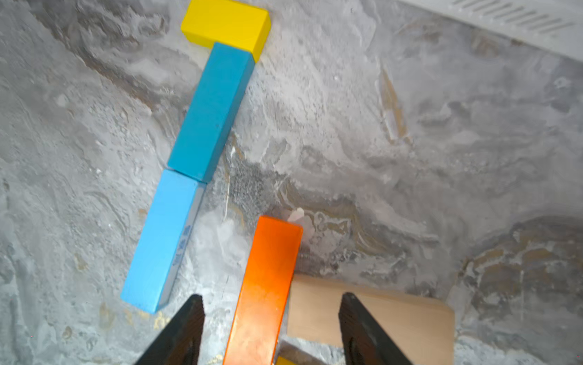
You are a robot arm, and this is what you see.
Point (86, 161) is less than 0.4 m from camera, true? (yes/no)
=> Yes
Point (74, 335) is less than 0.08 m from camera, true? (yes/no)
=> No
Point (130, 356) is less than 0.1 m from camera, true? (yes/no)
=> No
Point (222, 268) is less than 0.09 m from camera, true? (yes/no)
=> No
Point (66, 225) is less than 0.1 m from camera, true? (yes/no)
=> No
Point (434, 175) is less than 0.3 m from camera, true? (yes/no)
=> Yes
